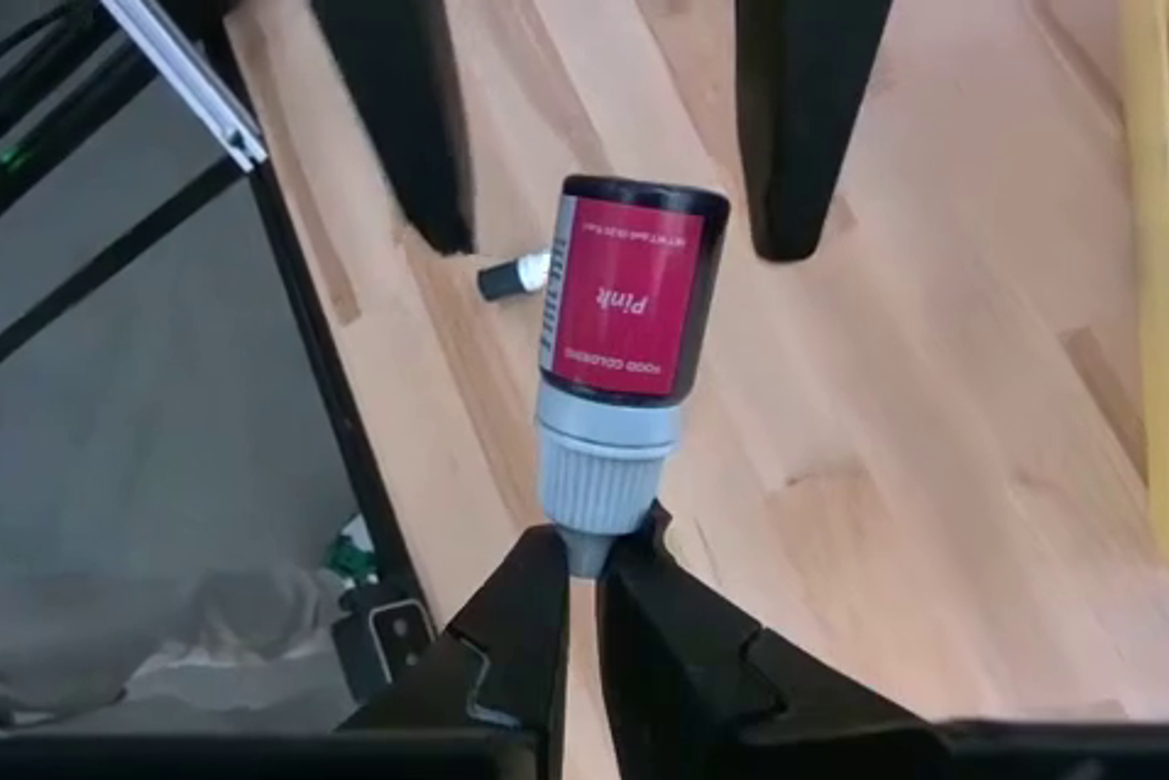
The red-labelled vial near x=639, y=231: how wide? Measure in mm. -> 16mm
